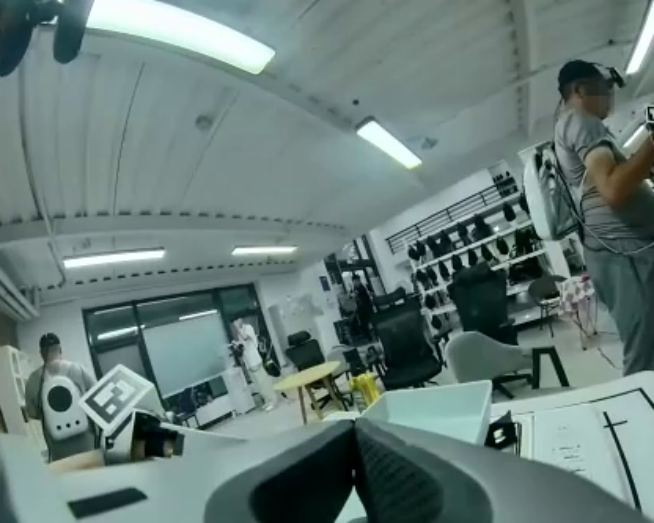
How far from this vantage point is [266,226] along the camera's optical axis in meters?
3.715

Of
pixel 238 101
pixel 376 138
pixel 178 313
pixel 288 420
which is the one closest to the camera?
pixel 238 101

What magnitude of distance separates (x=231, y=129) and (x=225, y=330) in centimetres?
363.7

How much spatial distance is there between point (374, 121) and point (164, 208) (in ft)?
7.777

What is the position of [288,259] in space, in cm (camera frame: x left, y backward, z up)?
(75.1, -468.0, 3.8)

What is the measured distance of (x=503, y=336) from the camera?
143.5 centimetres

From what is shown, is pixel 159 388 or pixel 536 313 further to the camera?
pixel 159 388

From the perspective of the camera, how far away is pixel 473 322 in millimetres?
1710

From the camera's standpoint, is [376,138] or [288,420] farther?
[288,420]

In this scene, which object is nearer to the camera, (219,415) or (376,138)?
(376,138)

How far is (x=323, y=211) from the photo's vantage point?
13.126 feet

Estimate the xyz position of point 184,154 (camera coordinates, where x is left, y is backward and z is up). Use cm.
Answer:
(128.1, -199.7, 99.3)

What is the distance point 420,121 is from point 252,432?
4.436 m

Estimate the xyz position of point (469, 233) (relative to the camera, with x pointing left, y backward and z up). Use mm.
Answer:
(-1975, -3031, 458)

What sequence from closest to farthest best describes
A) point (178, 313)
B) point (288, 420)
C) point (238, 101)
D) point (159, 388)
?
point (238, 101), point (288, 420), point (159, 388), point (178, 313)

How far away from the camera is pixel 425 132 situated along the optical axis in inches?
107.05

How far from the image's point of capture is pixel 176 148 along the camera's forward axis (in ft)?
6.207

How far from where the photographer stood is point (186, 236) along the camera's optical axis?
10.381 ft

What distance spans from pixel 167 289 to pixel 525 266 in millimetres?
5801

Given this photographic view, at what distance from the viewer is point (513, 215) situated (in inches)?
100.65

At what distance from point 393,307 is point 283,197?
83.74 inches

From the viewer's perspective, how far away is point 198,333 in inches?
162.32

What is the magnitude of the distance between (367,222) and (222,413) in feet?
14.987
